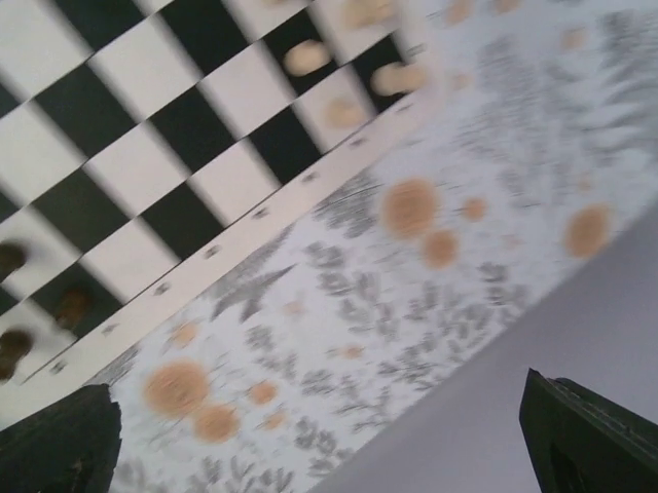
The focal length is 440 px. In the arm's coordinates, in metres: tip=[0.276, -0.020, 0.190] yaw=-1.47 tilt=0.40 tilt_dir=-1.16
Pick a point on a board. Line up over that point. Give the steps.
Board: pixel (132, 130)
Spot straight below the gripper: (216, 216)
Gap right in the picture: about -0.039 m
Gap up in the picture: about 0.051 m
Picture right, in the arm's axes = (cos(yaw), sin(yaw)) = (cos(-1.47), sin(-1.47)) = (0.101, -0.995)
Picture up, in the arm's axes = (-sin(yaw), cos(yaw)) = (0.995, 0.101)
Move = gap right * picture right + gap up * picture up = -0.039 * (0.101, -0.995) + 0.051 * (0.995, 0.101) = (0.047, 0.044) m
Goal = tip + move = (0.276, -0.020) + (0.047, 0.044) = (0.323, 0.024) m
Distance to move = sqrt(0.047^2 + 0.044^2) = 0.064 m
Already lined up (within 0.02 m)? 0.064 >= 0.02, so no
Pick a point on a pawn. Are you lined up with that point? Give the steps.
Pawn: pixel (14, 341)
Spot straight below the gripper: (216, 216)
Gap right in the picture: about -0.115 m
Gap up in the picture: about -0.059 m
Picture right, in the arm's axes = (cos(yaw), sin(yaw)) = (cos(-1.47), sin(-1.47)) = (0.101, -0.995)
Picture up, in the arm's axes = (-sin(yaw), cos(yaw)) = (0.995, 0.101)
Move = gap right * picture right + gap up * picture up = -0.115 * (0.101, -0.995) + (-0.059) * (0.995, 0.101) = (-0.070, 0.108) m
Goal = tip + move = (0.276, -0.020) + (-0.070, 0.108) = (0.206, 0.088) m
Distance to move = sqrt((-0.070)^2 + 0.108^2) = 0.129 m
Lined up (within 0.02 m)? 0.129 >= 0.02, so no
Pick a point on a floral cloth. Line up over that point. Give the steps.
Floral cloth: pixel (601, 102)
Spot straight below the gripper: (216, 216)
Gap right in the picture: about 0.290 m
Gap up in the picture: about 0.060 m
Picture right, in the arm's axes = (cos(yaw), sin(yaw)) = (cos(-1.47), sin(-1.47)) = (0.101, -0.995)
Picture up, in the arm's axes = (-sin(yaw), cos(yaw)) = (0.995, 0.101)
Move = gap right * picture right + gap up * picture up = 0.290 * (0.101, -0.995) + 0.060 * (0.995, 0.101) = (0.089, -0.282) m
Goal = tip + move = (0.276, -0.020) + (0.089, -0.282) = (0.365, -0.302) m
Distance to move = sqrt(0.089^2 + (-0.282)^2) = 0.296 m
Already lined up (within 0.02 m)? 0.296 >= 0.02, so no
